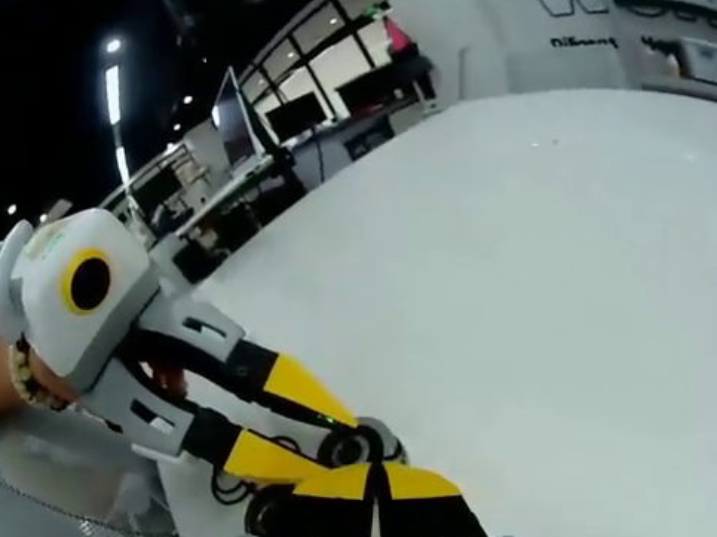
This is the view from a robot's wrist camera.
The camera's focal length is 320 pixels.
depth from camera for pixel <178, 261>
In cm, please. Looks like 336.2 cm.
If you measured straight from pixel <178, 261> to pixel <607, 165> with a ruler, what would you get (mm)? I'd say 3950 mm.
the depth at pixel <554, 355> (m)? The depth is 0.135 m.
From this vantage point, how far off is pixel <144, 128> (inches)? It's 141.1 in away.
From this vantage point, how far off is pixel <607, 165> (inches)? I'd say 10.1 in.
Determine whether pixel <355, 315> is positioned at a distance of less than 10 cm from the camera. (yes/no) No.
